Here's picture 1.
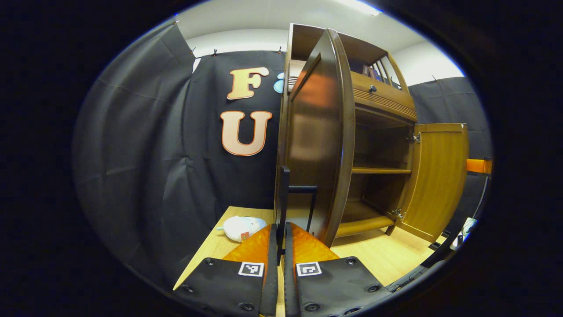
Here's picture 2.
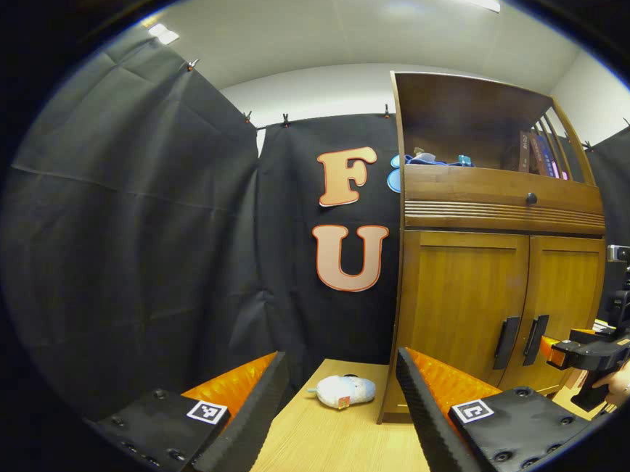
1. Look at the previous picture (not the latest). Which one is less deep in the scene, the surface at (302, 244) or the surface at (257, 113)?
surface at (302, 244)
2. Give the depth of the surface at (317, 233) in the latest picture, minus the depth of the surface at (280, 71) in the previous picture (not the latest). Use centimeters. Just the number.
34.9
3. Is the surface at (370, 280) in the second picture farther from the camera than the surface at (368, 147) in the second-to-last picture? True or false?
True
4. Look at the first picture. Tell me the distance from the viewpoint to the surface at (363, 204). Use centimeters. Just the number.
64.7
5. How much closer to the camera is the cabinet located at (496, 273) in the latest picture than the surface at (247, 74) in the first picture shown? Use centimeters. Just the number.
46.7
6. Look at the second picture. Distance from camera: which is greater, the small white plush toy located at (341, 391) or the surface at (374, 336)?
surface at (374, 336)
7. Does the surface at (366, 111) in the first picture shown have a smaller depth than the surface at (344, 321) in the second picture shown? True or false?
True
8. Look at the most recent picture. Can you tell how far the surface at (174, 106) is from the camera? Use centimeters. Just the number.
67.5
